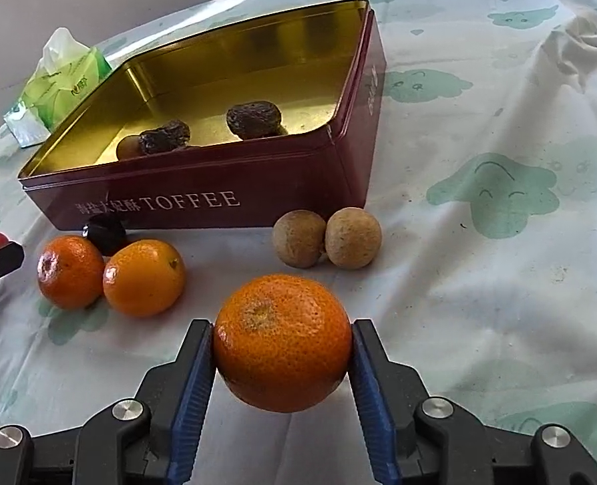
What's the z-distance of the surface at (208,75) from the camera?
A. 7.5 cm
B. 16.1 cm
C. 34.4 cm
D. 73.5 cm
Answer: C
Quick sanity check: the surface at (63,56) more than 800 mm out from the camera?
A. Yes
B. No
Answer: B
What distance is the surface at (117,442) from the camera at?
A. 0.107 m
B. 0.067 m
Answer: B
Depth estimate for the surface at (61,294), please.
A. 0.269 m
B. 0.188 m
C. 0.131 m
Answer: B
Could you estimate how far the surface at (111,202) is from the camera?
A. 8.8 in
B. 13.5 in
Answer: A
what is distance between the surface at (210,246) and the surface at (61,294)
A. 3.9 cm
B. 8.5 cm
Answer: B
